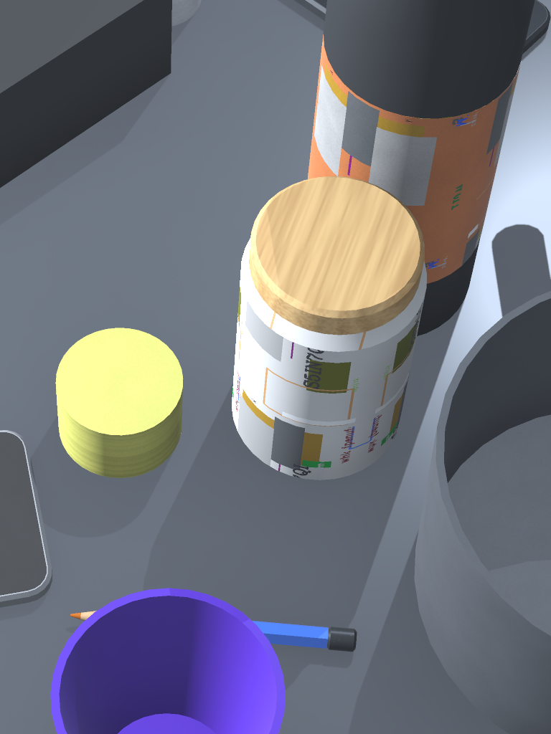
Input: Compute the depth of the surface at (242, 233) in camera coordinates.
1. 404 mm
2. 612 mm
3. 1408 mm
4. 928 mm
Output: 4
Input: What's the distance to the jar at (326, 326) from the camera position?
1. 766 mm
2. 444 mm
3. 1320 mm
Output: 1
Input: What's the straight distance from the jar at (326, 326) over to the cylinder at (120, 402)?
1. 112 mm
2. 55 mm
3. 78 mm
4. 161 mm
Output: 1
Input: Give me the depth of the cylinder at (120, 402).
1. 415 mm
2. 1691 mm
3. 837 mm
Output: 3
